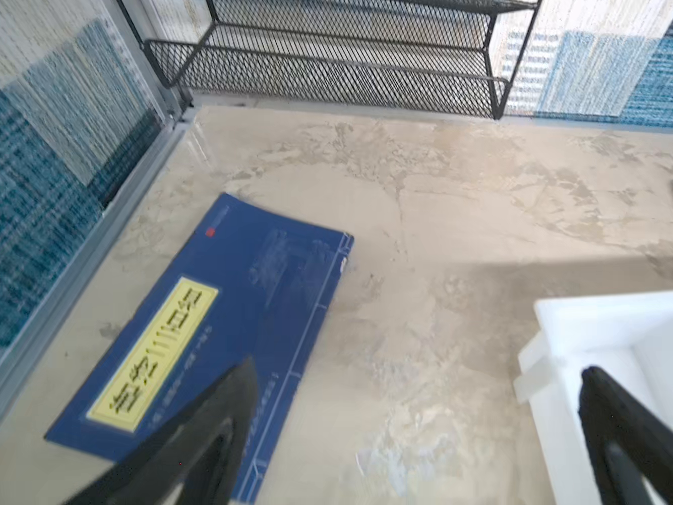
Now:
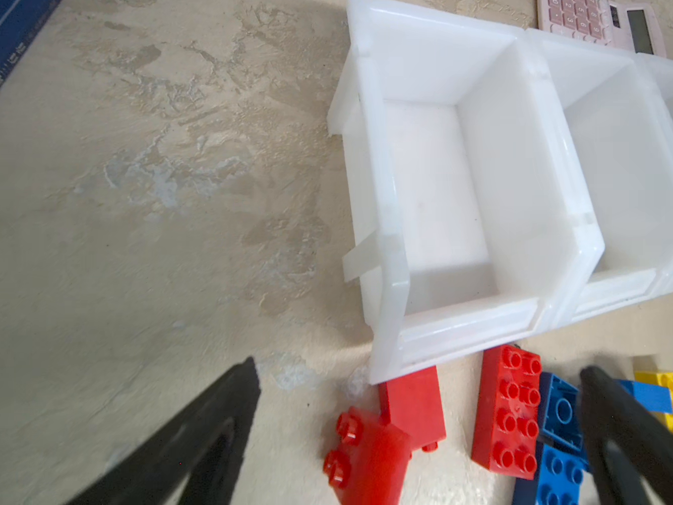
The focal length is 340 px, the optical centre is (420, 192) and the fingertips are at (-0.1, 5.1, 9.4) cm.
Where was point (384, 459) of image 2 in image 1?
out of view
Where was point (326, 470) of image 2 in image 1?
out of view
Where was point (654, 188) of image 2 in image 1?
out of view
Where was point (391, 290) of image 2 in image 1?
out of view
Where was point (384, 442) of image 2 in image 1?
out of view
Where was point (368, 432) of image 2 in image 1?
out of view
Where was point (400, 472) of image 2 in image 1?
out of view
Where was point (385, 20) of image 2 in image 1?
[568, 314]
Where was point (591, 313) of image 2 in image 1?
out of view
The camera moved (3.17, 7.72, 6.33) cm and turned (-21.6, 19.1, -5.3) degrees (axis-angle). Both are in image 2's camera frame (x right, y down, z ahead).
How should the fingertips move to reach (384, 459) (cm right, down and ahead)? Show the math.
Same point in image 1: out of view, so can't triangulate
Estimated depth: about 14.9 cm
Right of the camera: about -1.5 cm
Down from the camera: about 10.9 cm
From the fingertips = (right, down, depth) - fingertips = (-1.5, 10.9, 14.9) - (-0.1, 5.1, 9.4) = (-1.4, 5.8, 5.5) cm
Would the fingertips close on that exact spot? no
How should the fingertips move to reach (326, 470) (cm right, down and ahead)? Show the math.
Same point in image 1: out of view, so can't triangulate
Estimated depth: about 16.7 cm
Right of the camera: about -4.6 cm
Down from the camera: about 12.8 cm
From the fingertips = (right, down, depth) - fingertips = (-4.6, 12.8, 16.7) - (-0.1, 5.1, 9.4) = (-4.5, 7.7, 7.3) cm
Would the fingertips close on that exact spot? no
